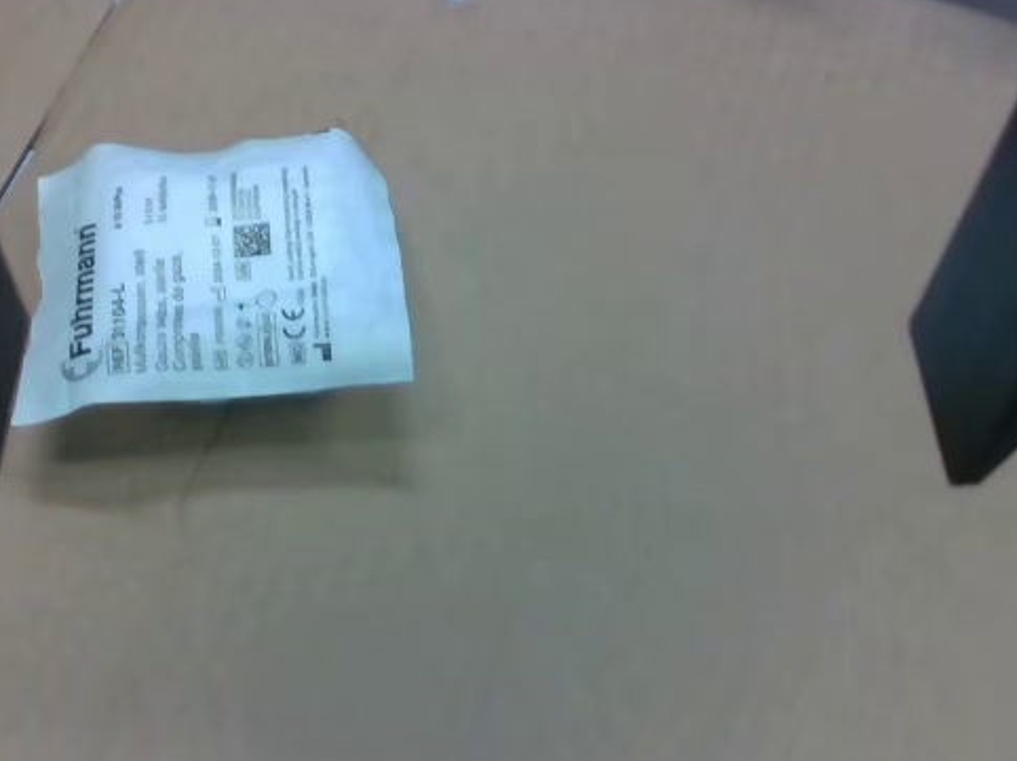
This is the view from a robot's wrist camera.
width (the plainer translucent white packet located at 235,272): 8.0 cm
